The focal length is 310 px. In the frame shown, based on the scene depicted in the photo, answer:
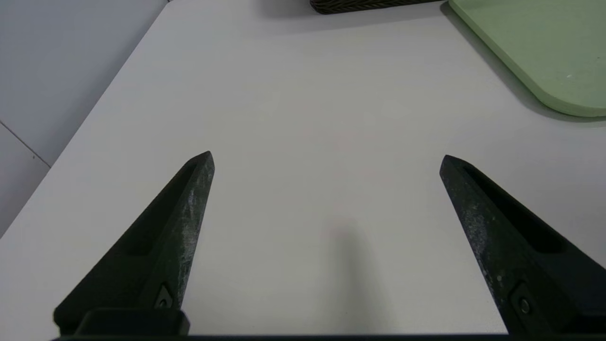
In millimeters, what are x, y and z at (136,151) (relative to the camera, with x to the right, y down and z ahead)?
(-147, -18, 269)

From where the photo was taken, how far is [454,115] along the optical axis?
25.6cm

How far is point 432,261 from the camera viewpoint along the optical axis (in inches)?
6.84

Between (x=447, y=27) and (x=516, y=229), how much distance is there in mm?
355

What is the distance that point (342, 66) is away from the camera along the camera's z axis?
328mm

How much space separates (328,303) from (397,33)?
32.6 centimetres

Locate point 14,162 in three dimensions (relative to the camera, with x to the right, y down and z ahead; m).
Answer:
(-0.242, -0.009, 0.254)

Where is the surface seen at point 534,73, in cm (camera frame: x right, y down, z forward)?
(21.4, -9.1, 27.9)

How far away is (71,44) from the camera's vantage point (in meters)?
0.33

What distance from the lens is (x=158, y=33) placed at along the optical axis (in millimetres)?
445

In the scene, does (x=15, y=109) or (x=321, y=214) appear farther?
(x=15, y=109)

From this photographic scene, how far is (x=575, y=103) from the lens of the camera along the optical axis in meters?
0.24

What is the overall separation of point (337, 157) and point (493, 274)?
0.16 m

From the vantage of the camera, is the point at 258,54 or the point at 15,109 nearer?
the point at 15,109

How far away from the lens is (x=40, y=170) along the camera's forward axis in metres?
0.28

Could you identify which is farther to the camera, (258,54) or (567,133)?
(258,54)

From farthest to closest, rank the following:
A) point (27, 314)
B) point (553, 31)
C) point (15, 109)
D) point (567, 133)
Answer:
point (553, 31)
point (15, 109)
point (567, 133)
point (27, 314)

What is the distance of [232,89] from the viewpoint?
31.9cm

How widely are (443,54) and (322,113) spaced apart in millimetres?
157

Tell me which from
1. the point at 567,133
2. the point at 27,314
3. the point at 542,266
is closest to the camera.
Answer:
the point at 542,266

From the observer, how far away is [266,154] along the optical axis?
24.8cm

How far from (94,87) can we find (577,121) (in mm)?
476

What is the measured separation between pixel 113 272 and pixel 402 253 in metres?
0.15
